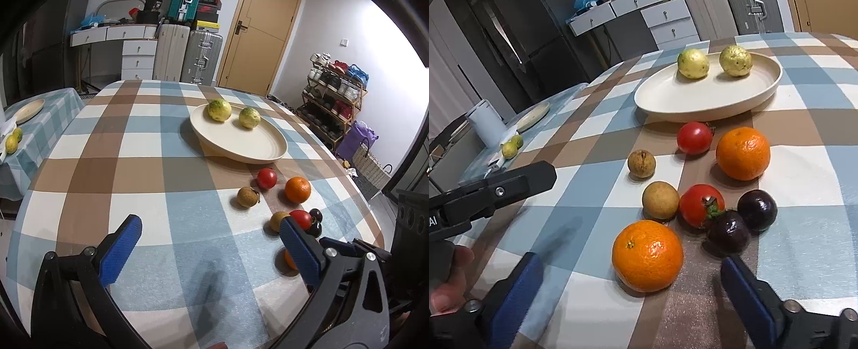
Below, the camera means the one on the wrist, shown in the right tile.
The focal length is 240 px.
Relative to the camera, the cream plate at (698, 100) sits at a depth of 28.5 centimetres.
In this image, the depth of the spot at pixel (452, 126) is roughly 151.7 centimetres.
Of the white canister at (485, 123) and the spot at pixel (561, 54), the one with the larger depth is the spot at pixel (561, 54).
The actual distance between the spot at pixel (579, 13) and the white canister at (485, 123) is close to 140.2 centimetres.
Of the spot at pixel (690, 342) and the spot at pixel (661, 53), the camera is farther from the spot at pixel (661, 53).
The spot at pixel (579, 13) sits 167.5 centimetres from the camera.
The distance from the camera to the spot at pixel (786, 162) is 16.6 centimetres.
